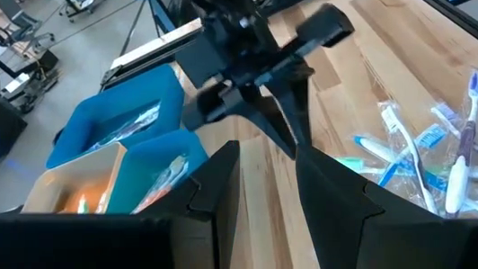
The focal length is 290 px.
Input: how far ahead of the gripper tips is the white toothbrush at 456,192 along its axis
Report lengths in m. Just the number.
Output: 0.126
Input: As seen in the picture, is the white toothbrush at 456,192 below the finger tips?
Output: yes
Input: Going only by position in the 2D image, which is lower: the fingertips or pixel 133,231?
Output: pixel 133,231
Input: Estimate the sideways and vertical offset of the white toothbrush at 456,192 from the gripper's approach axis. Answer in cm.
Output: 18.6 to the right and 10.5 down
